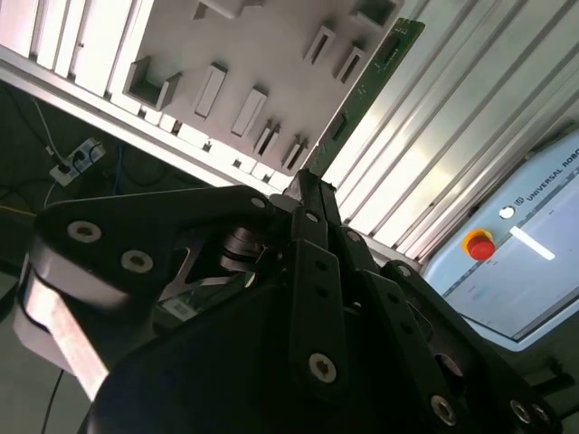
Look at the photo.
distance camera to the spot at [26, 100] - 121.2 cm
distance camera to the spot at [56, 295] - 7.0 cm
distance camera to the spot at [72, 353] - 7.1 cm
distance camera to the spot at [306, 405] - 6.2 cm
